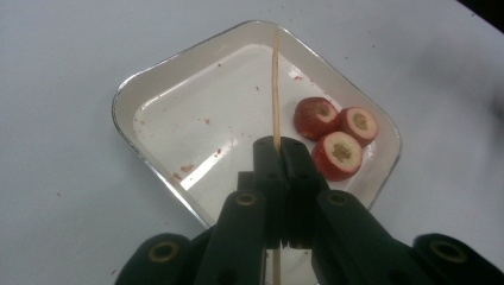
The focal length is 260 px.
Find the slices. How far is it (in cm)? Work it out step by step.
Pixel: (336, 134)
Endpoints: (320, 138), (355, 173)
Apparent size = sqrt((355 - 320)**2 + (173 - 138)**2) = 49 px
True size ~ 2.9 cm
Distance = focal length * true size / apparent size = 260 * 2.9 / 49 = 15.4 cm
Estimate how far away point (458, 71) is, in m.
0.29
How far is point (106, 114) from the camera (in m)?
0.15
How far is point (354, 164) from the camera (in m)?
0.16
